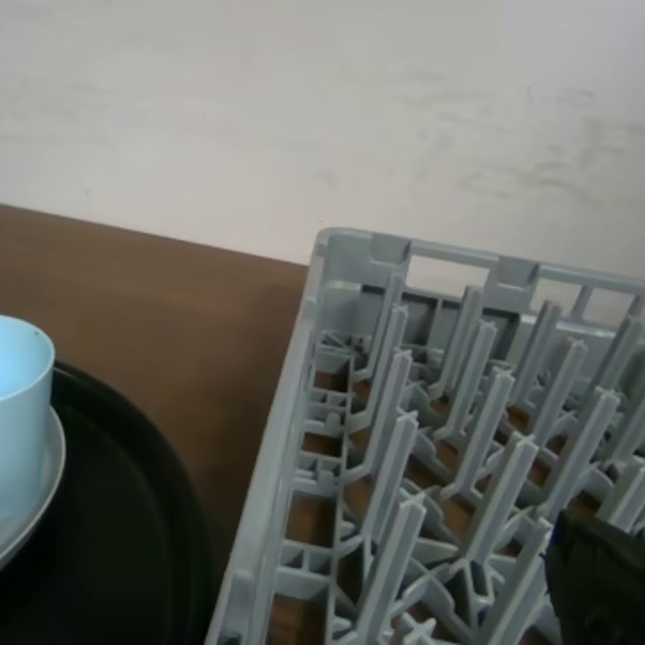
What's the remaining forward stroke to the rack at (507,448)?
Looks like 0.159 metres.

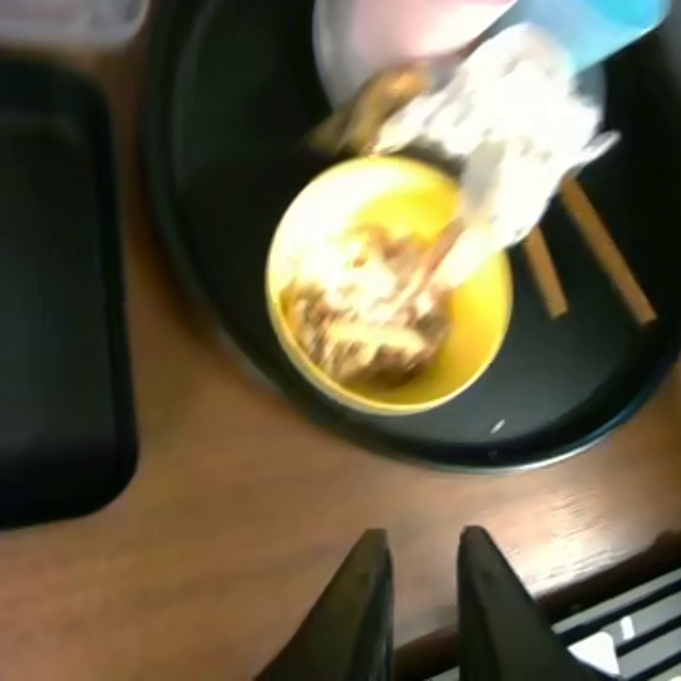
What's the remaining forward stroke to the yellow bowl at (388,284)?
Looks like 0.233 metres.

